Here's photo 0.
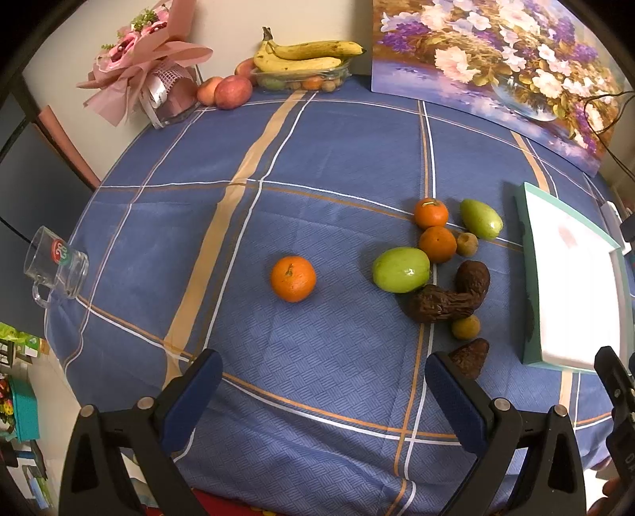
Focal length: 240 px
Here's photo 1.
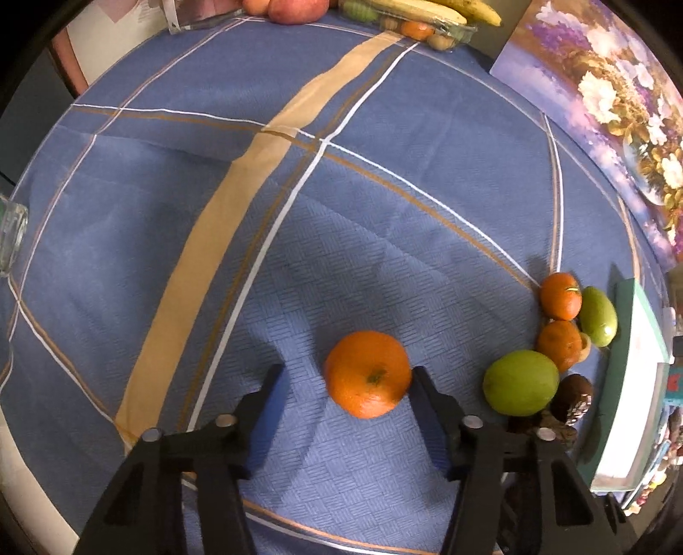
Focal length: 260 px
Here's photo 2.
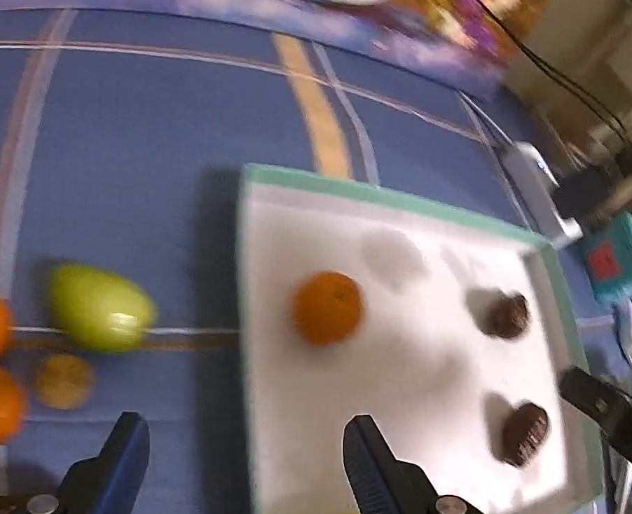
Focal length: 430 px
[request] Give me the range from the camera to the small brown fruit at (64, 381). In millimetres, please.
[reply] Around 149 mm
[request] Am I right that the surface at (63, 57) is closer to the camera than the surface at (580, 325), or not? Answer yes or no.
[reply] Yes
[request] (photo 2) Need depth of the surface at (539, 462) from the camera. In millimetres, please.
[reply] Around 268 mm
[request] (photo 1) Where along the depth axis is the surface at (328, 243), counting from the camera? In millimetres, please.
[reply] Around 133 mm
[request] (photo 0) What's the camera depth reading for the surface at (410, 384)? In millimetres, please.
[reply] Around 177 mm
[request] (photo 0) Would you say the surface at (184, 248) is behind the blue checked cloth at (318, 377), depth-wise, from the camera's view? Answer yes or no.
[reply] Yes
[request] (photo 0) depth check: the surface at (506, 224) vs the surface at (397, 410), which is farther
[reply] The surface at (506, 224)
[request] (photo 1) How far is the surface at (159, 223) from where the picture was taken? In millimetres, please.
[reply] Around 121 mm
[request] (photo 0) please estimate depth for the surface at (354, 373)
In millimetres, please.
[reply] Around 185 mm
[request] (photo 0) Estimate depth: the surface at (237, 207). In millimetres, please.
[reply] Around 255 mm
